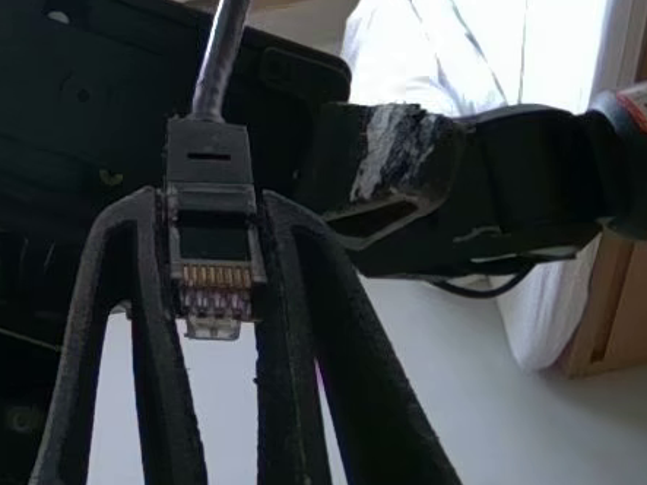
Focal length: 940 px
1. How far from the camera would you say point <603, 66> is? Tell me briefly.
About 1.38 m.
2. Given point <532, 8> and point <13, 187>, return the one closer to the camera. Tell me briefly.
Point <13, 187>, I think.
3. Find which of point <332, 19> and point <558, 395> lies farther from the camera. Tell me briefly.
Point <332, 19> lies farther out.
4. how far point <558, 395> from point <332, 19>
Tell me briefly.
I'd say 1.21 m.
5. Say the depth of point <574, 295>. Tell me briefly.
The depth is 1.79 m.
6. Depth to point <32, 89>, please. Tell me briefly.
I'd say 0.20 m.
